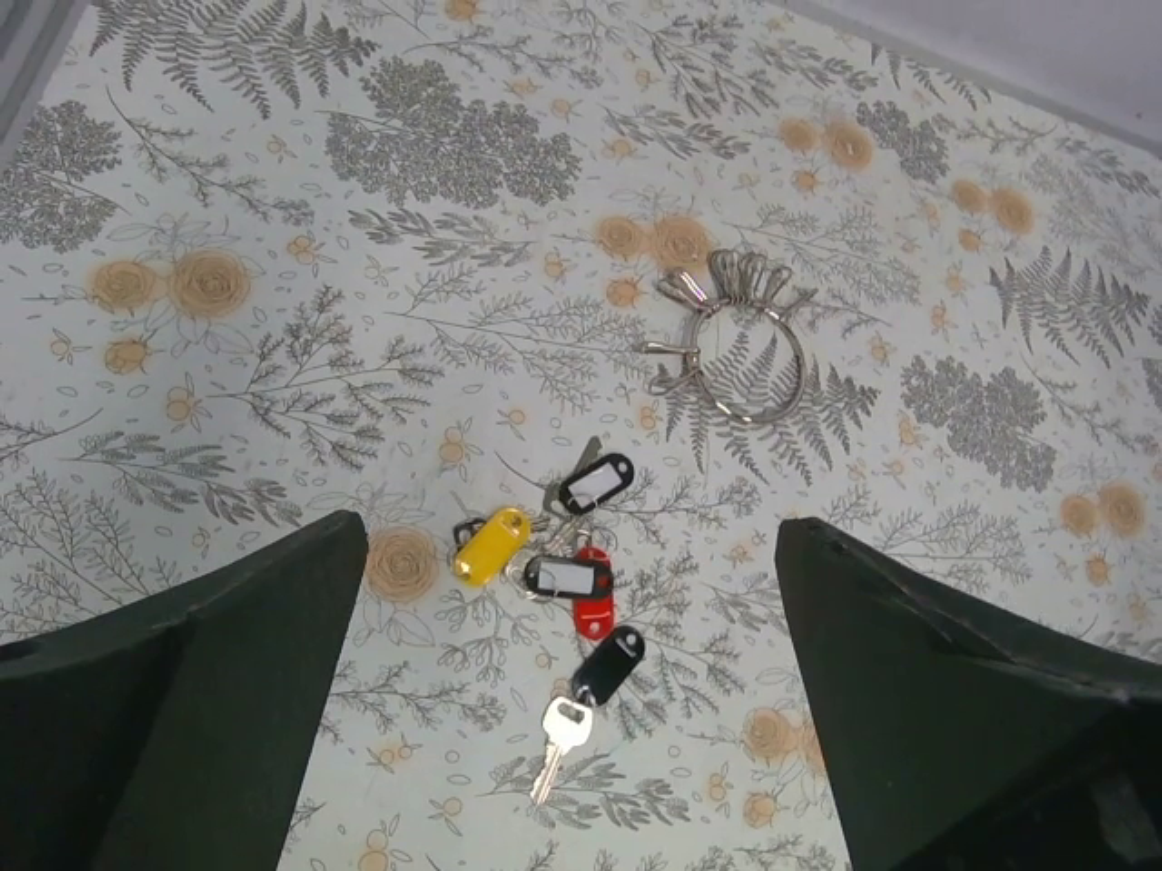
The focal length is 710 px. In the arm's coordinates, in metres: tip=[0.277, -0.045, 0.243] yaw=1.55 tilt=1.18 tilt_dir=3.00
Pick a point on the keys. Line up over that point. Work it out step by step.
Keys: pixel (565, 577)
Where the gripper would land: (452, 605)
Error right in the picture ≈ 0.058 m
Error up in the picture ≈ 0.015 m
Picture right, in the arm's axes = (cos(yaw), sin(yaw)) = (cos(1.55), sin(1.55)) = (0.021, 1.000)
Picture up, in the arm's axes = (-sin(yaw), cos(yaw)) = (-1.000, 0.021)
Move = error right × picture right + error up × picture up = 0.058 × (0.021, 1.000) + 0.015 × (-1.000, 0.021) = (-0.014, 0.058) m
Target = tip + move = (0.277, -0.045) + (-0.014, 0.058) = (0.263, 0.013) m
Length of the move = √((-0.014)² + 0.058²) = 0.060 m
Lined up before moving (within 0.02 m)? 0.060 ≥ 0.02, so no
